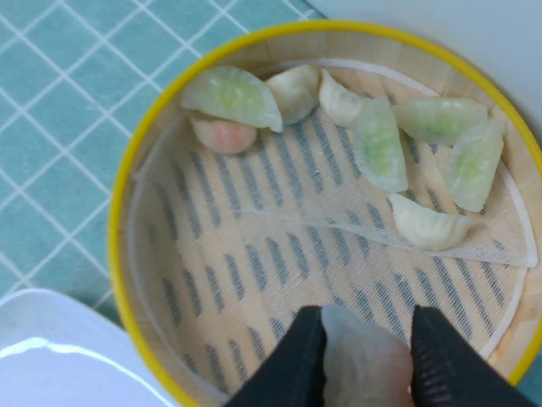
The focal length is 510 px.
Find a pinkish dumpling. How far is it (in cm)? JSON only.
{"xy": [227, 136], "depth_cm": 31.9}
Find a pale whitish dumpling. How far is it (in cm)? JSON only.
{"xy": [227, 94], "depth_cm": 30.9}
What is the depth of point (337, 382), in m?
0.100
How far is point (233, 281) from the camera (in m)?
0.316
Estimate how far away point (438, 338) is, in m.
0.091
